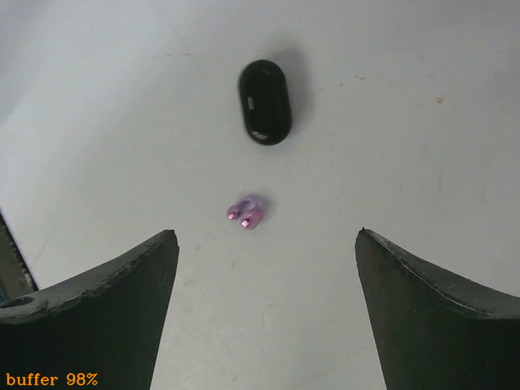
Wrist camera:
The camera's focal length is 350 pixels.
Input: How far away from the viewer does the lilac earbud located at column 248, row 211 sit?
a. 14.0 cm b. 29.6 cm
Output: b
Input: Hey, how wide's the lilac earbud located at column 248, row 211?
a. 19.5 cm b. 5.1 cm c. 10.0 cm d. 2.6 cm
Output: d
